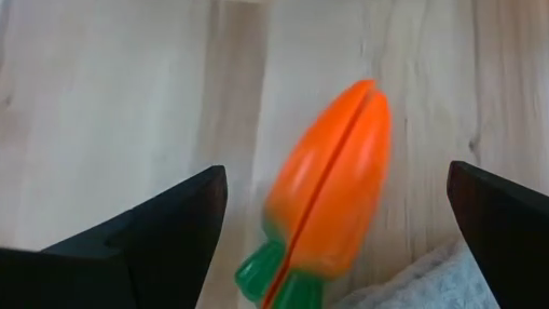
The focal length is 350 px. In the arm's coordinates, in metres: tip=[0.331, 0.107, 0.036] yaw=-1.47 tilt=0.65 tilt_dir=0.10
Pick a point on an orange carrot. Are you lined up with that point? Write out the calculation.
Orange carrot: pixel (326, 189)
Where the gripper would land, going straight down: (333, 182)
Gap right in the image ~ -0.002 m
Gap up in the image ~ -0.002 m
Image right, in the arm's axes = (cos(yaw), sin(yaw)) = (cos(-1.47), sin(-1.47)) = (0.101, -0.995)
Image up, in the arm's axes = (-sin(yaw), cos(yaw)) = (0.995, 0.101)
Move = gap right * image right + gap up * image up = -0.002 * (0.101, -0.995) + (-0.002) * (0.995, 0.101) = (-0.002, 0.002) m
Target = tip + move = (0.331, 0.107) + (-0.002, 0.002) = (0.329, 0.109) m
Distance to move = sqrt((-0.002)**2 + 0.002**2) = 0.003 m
Lined up (within 0.02 m)? 0.003 < 0.02, so yes
